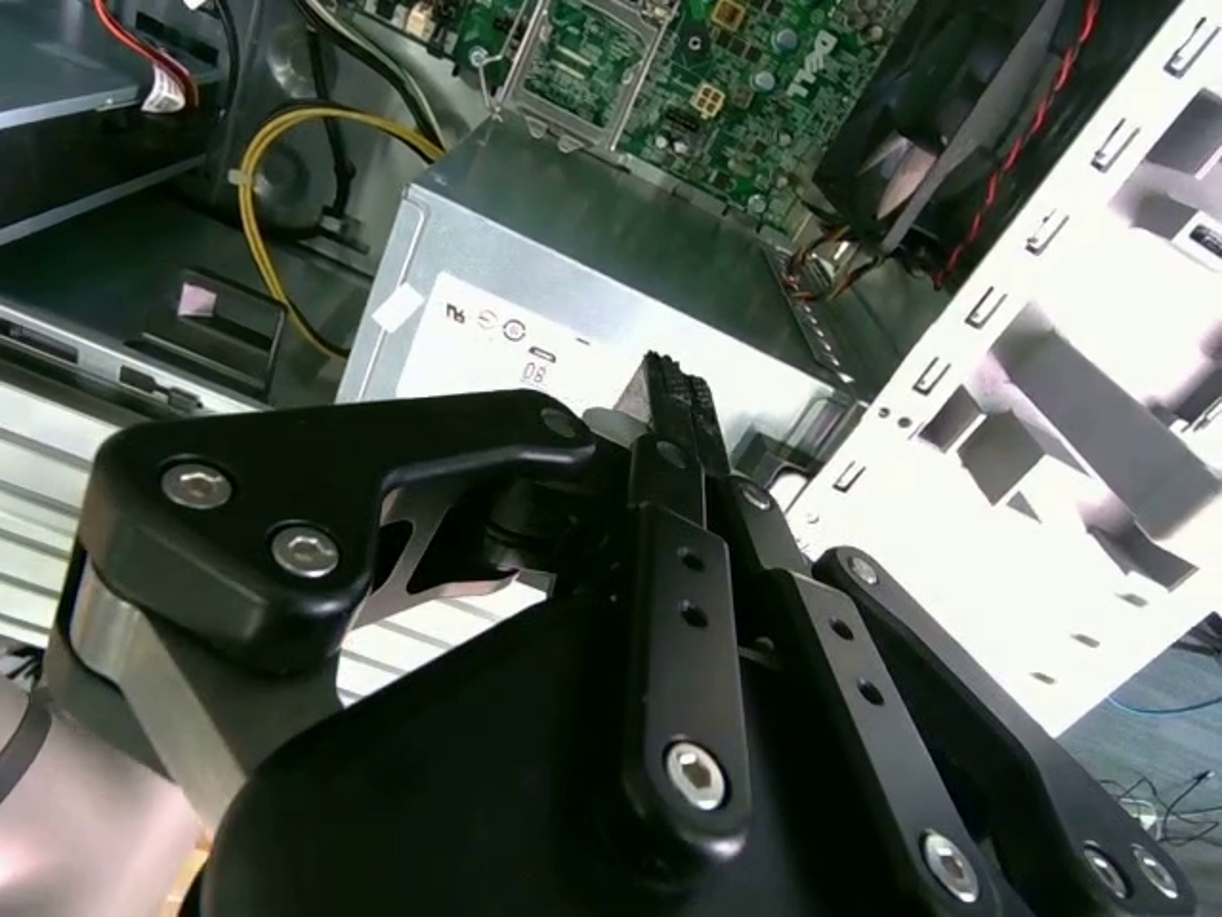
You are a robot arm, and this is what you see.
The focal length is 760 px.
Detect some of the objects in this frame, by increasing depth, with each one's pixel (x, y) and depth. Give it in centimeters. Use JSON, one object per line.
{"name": "black cooling fan", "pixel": [974, 104], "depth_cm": 18.3}
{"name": "open metal computer case", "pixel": [948, 283], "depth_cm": 20.3}
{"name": "red cable", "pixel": [125, 37], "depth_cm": 24.6}
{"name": "green motherboard", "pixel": [736, 102], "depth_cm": 30.9}

